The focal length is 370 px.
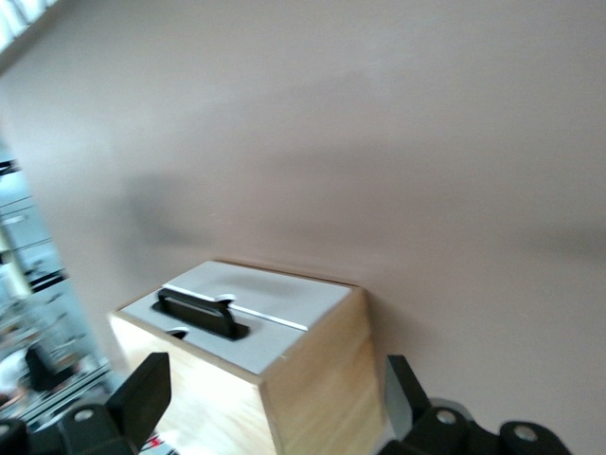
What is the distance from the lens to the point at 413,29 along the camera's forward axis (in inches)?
13.13

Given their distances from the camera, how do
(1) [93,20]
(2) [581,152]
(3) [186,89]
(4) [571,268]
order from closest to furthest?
(2) [581,152]
(4) [571,268]
(3) [186,89]
(1) [93,20]

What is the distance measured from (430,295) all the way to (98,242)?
0.968 metres

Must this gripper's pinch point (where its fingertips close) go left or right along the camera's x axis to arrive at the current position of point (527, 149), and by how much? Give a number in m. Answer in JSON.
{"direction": "right", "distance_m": 0.203}

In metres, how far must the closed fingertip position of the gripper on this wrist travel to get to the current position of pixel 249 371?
0.230

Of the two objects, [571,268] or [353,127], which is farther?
[353,127]

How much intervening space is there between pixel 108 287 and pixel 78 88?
619 mm

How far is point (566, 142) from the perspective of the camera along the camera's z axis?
0.296 metres

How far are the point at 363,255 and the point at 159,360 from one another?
1.159 feet

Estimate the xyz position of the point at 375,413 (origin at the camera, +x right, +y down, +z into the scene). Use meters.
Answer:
(0.103, 0.271, 0.535)

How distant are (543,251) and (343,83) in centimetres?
25.9

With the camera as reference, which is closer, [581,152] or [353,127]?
[581,152]

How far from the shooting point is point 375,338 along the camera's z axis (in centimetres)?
51.1

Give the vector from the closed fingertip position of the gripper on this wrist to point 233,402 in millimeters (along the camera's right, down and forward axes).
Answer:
(-67, 127, 230)

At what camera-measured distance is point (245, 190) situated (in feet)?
1.854

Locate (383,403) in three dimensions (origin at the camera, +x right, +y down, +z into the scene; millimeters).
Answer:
(117, 263, 550)

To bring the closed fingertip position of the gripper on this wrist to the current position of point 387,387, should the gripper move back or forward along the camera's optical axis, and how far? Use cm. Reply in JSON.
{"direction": "back", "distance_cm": 2.0}

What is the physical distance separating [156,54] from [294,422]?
0.565m

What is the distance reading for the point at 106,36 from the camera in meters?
0.642

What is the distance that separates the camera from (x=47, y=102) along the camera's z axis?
90.5 centimetres

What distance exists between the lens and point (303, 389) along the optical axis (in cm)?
40.5

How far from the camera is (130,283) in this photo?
1019 mm

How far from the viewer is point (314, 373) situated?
41.9 cm

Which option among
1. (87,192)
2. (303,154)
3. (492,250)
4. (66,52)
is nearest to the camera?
(492,250)

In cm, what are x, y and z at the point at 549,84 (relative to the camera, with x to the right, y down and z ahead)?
(19.4, -11.5, 28.8)

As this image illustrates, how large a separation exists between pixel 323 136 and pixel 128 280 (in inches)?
31.89

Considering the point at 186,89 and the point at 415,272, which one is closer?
the point at 415,272
